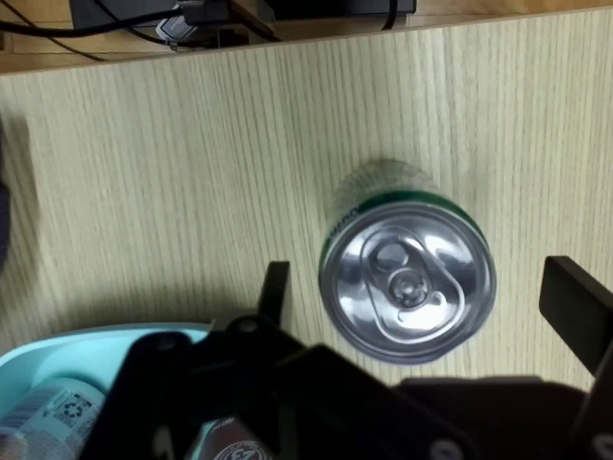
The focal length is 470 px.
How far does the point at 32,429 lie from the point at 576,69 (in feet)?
1.071

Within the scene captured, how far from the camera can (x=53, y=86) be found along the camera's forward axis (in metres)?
0.250

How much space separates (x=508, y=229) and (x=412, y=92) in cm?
9.1

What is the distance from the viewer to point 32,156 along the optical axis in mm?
260

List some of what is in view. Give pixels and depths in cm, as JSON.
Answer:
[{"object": "teal tray", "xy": [89, 352], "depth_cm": 28.1}, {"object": "central green can", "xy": [407, 280], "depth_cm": 14.9}]

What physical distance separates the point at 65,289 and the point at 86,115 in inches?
3.99

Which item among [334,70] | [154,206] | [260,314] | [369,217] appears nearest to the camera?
[260,314]

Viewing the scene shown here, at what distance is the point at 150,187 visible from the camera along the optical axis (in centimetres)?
26.0

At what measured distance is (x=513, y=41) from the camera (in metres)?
0.229

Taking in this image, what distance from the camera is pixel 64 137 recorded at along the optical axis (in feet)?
0.842

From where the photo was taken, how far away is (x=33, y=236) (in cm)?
27.2

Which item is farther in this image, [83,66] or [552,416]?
[83,66]

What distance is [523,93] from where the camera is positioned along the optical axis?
0.769ft

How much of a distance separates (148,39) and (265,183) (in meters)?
0.760

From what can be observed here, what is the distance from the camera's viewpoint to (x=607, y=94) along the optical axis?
9.10 inches

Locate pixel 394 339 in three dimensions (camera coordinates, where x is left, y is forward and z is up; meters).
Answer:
(-0.029, 0.153, -0.036)

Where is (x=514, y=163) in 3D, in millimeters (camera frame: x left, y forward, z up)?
(-110, 243, 35)

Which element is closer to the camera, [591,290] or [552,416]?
[552,416]
